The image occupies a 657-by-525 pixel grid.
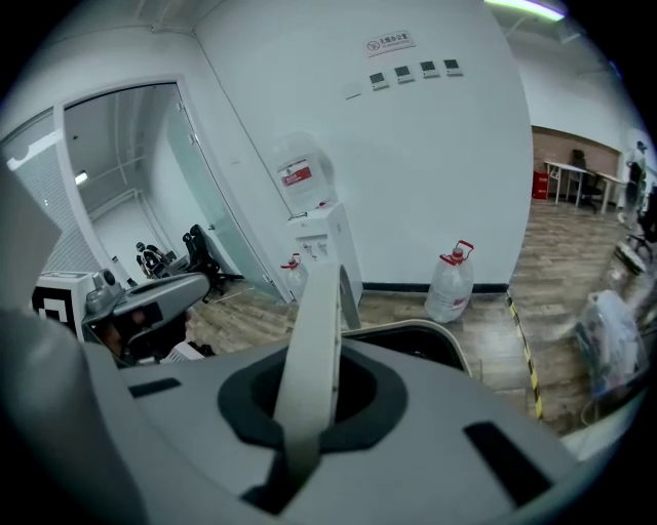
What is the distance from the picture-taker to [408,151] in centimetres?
61.9

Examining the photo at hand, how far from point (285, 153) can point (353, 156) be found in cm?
36.3

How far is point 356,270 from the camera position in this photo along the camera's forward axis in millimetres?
1182

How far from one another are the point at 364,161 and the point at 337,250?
0.52 meters

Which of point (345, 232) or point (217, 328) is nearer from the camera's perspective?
point (345, 232)

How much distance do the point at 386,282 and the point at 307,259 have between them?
65.7cm

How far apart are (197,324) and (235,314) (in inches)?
29.56

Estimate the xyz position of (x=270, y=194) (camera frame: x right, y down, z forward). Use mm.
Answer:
(-416, -509, 1082)

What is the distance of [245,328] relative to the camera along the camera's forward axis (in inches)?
56.63

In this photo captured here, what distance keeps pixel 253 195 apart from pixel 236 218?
230 mm

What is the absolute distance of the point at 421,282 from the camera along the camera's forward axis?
1051 millimetres

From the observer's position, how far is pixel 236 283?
7.494ft

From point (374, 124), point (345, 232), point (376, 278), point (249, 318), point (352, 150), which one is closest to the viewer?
point (374, 124)

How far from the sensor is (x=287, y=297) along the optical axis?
4.987 ft

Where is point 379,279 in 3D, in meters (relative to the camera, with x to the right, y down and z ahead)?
(0.433, 0.144, 1.213)

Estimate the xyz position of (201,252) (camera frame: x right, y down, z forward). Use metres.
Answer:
(-2.025, -0.146, 2.143)

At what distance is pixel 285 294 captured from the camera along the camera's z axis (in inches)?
58.73

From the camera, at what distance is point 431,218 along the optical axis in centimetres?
76.6

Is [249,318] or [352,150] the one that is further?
[249,318]

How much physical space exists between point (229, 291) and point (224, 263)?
0.49 metres

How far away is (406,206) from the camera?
2.610ft

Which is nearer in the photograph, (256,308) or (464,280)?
(464,280)

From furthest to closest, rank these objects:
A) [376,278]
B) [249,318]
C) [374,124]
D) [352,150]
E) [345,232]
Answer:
[249,318] → [376,278] → [345,232] → [352,150] → [374,124]
